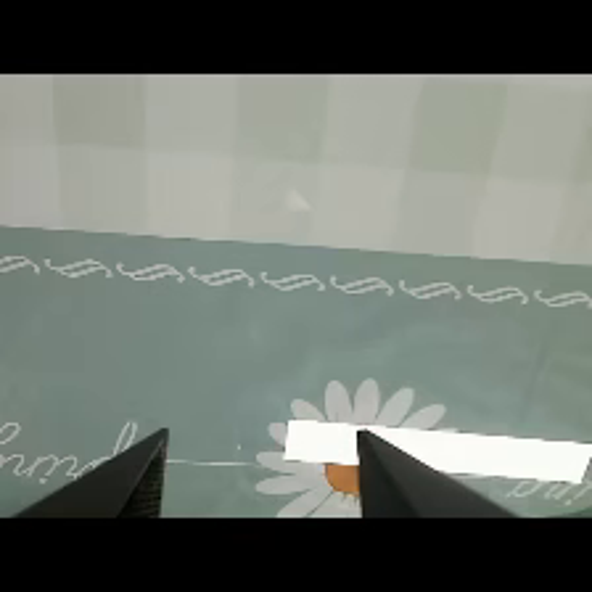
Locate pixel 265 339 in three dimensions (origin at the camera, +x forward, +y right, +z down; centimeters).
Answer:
(32.5, 0.5, 0.5)

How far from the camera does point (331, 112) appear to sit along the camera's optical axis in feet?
0.905

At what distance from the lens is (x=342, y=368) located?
0.333m

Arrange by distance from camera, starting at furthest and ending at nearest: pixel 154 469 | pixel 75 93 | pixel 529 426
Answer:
pixel 529 426, pixel 75 93, pixel 154 469

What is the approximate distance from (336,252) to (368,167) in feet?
0.143

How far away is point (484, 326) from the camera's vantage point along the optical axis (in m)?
0.323

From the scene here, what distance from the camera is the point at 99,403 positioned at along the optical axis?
340 mm

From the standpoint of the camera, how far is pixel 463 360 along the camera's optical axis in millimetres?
331

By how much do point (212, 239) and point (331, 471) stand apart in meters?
0.158

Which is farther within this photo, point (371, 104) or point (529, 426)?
point (529, 426)

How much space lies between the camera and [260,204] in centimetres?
29.4

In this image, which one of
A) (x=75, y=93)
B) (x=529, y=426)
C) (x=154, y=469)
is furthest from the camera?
(x=529, y=426)

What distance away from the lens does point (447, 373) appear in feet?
1.097

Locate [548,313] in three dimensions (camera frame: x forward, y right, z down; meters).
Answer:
(0.321, 0.154, -0.009)

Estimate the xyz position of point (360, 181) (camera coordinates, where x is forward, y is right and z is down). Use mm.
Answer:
(290, 50, -71)

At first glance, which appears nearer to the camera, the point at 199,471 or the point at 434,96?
the point at 434,96

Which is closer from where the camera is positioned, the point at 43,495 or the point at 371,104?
the point at 371,104

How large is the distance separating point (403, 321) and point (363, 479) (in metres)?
0.151

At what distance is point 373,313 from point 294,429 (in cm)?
8.3

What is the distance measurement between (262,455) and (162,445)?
0.184 meters

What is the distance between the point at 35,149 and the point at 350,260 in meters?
0.159

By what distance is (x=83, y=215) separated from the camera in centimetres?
29.5

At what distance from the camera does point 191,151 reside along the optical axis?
28.3 cm
